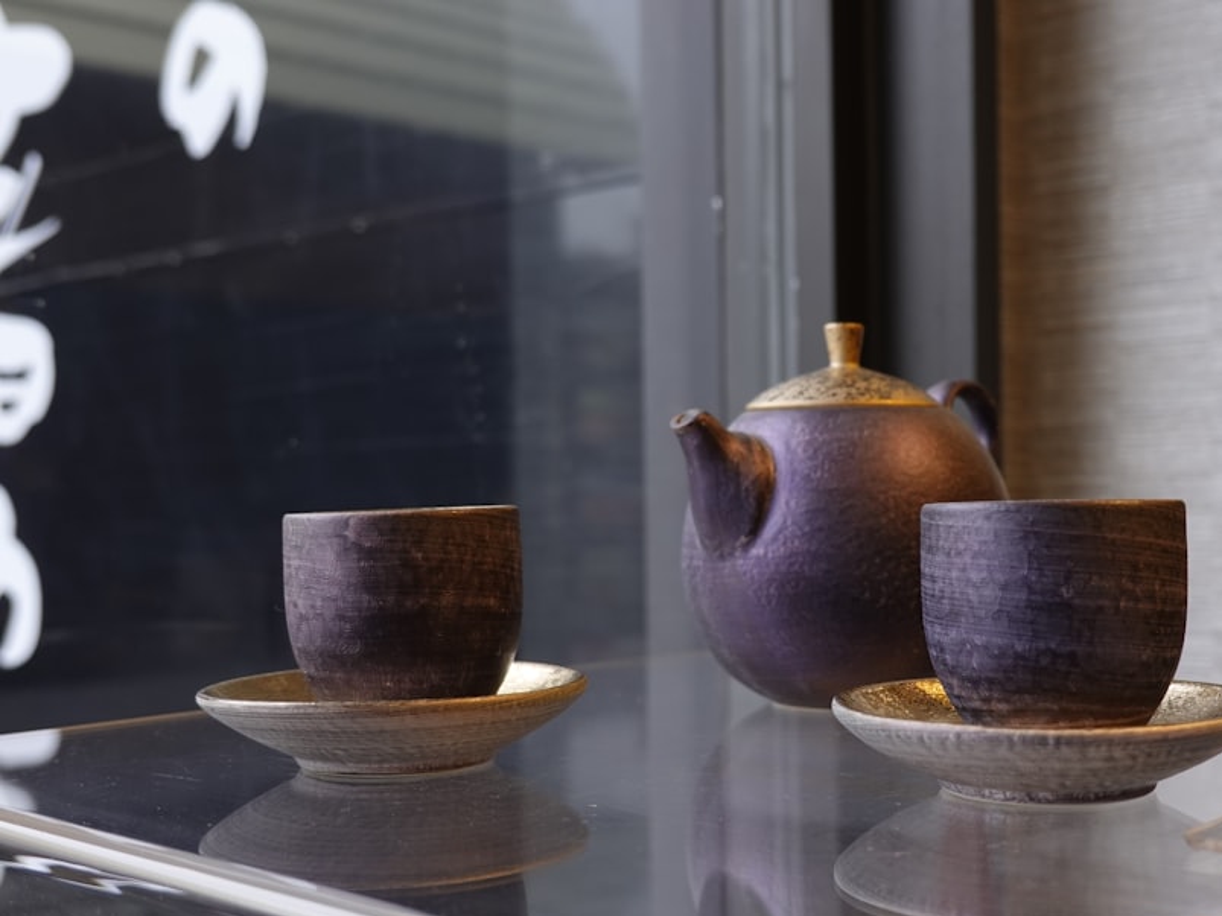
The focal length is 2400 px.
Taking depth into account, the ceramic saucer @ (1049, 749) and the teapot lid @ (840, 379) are 262 mm apart.
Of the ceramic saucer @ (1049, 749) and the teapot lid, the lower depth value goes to the ceramic saucer.
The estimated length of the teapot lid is 64 mm.
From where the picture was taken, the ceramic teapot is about 780 mm away.
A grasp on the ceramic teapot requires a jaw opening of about 111 mm.
